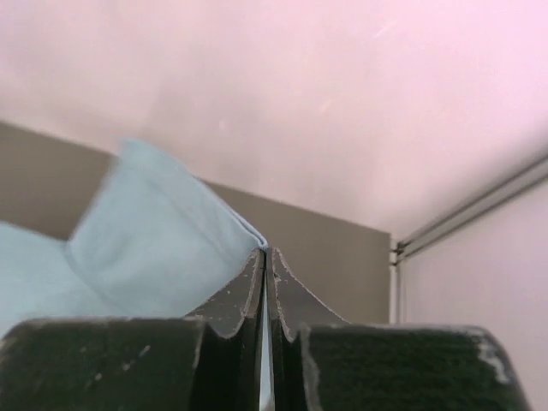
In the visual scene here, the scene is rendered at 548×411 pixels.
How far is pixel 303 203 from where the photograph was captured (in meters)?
0.672

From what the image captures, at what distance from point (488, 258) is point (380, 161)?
22.5 centimetres

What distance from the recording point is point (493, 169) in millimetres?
482

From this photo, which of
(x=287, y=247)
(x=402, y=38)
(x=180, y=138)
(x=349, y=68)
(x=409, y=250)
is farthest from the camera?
(x=409, y=250)

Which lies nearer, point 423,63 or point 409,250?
point 423,63

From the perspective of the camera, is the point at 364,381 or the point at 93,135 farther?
the point at 93,135

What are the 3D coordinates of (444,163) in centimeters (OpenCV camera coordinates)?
(25.4, -6.6, 49.5)

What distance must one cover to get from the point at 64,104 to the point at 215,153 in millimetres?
257

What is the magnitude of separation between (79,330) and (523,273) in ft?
1.817

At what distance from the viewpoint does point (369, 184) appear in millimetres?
577

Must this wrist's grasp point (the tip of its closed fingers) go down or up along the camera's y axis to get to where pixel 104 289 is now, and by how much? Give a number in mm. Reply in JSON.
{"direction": "down", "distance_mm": 75}

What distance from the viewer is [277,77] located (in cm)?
42.1

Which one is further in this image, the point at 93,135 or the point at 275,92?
the point at 93,135

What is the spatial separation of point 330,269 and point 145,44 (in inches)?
18.63

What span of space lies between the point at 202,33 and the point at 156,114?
0.180 meters

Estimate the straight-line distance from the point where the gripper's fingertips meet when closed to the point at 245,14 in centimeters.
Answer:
31.1

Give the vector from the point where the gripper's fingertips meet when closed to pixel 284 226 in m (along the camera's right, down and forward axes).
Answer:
(0.025, 0.015, 0.504)

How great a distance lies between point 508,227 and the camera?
49.4cm

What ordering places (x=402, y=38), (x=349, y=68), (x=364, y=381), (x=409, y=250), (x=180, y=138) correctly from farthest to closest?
(x=409, y=250) > (x=180, y=138) > (x=349, y=68) > (x=402, y=38) > (x=364, y=381)

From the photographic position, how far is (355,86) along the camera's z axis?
0.408m

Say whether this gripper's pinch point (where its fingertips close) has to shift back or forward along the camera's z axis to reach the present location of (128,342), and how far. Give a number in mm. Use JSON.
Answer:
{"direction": "back", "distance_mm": 117}

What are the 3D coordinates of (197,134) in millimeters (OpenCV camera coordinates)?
(-126, -121, 550)

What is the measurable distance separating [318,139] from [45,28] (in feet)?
1.275

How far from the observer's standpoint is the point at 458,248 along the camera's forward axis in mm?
586

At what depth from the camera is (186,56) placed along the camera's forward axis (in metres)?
0.420

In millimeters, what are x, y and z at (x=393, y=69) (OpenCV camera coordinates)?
(136, -158, 379)

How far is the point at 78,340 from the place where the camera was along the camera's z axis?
32 millimetres
